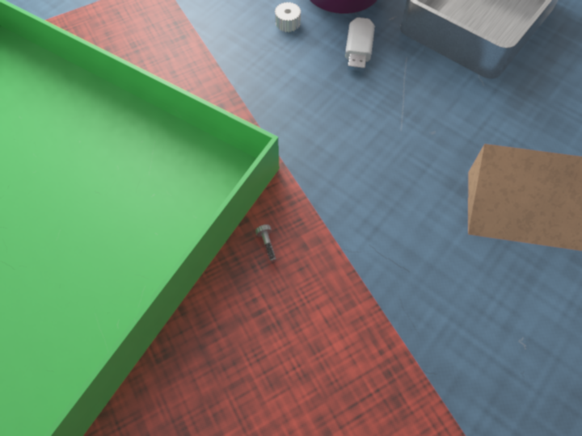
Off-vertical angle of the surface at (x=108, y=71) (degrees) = 0
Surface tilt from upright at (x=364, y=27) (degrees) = 90
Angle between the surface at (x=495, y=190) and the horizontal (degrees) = 35
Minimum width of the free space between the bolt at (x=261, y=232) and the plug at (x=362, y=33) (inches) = 5.5
